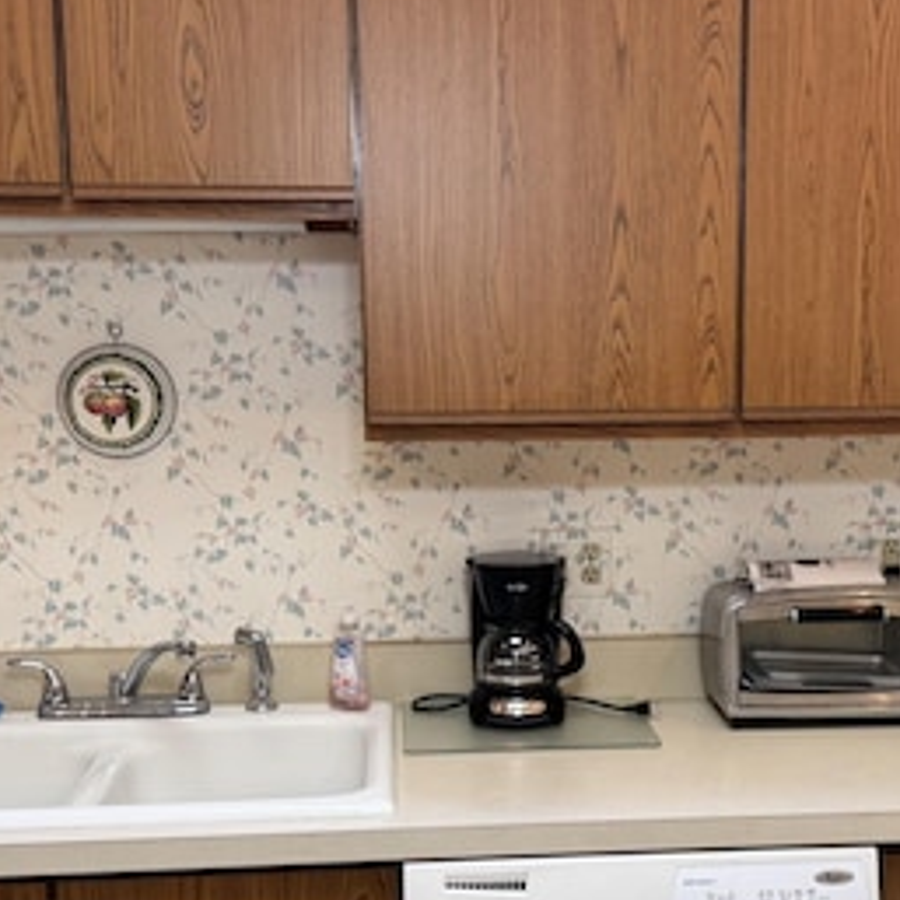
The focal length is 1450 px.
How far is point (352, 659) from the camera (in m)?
2.312
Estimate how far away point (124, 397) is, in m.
2.309
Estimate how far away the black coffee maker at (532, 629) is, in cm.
224.4
